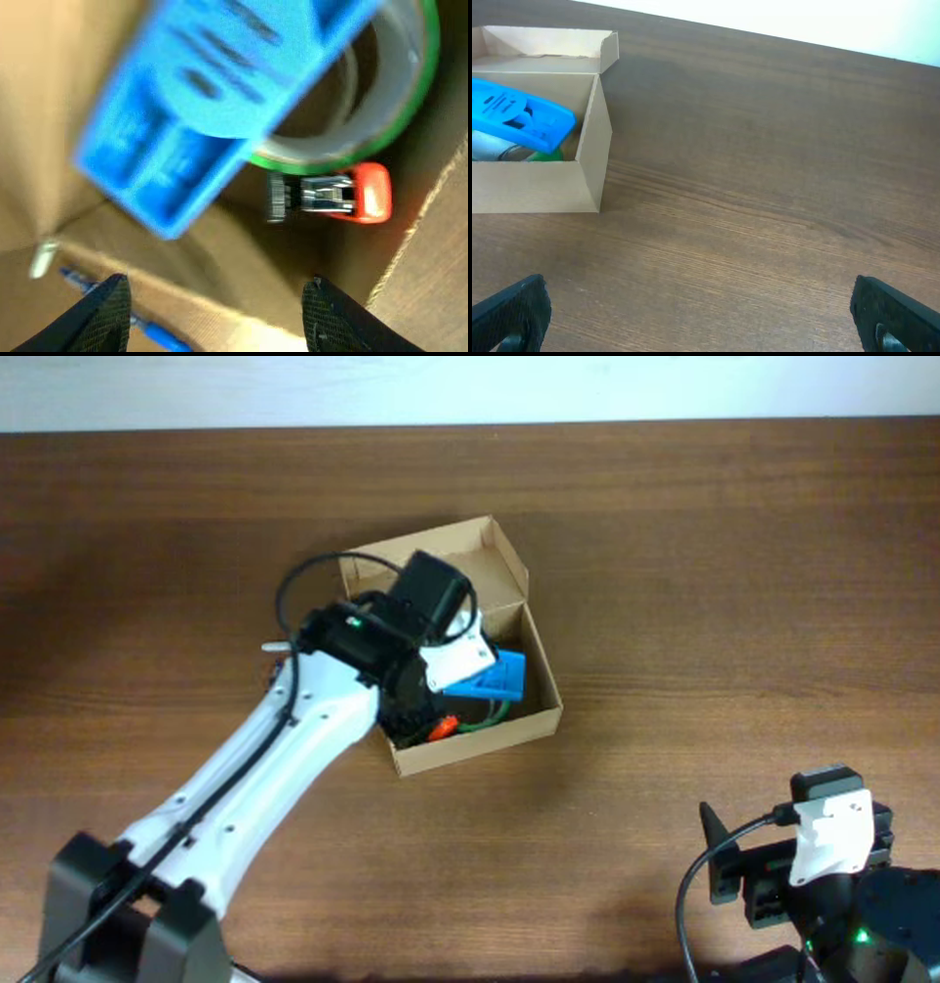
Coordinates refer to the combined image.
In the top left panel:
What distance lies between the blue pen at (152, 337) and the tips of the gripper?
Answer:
201 millimeters in a straight line.
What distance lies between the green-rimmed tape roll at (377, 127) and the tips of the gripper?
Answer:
84 millimeters in a straight line.
